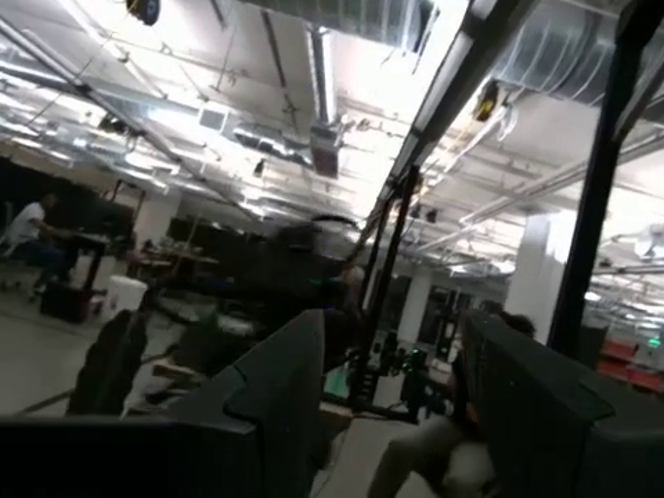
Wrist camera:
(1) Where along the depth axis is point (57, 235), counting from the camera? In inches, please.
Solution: 213.8 inches or so.
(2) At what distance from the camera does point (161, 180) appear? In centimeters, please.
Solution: Looks like 568.6 centimeters.
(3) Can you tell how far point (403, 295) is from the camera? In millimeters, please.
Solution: 5135 millimeters from the camera.
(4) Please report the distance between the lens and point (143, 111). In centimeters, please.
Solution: I'd say 528.2 centimeters.
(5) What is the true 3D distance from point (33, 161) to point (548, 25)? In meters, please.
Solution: Approximately 5.689 meters.
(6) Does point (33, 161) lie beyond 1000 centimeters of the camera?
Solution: No
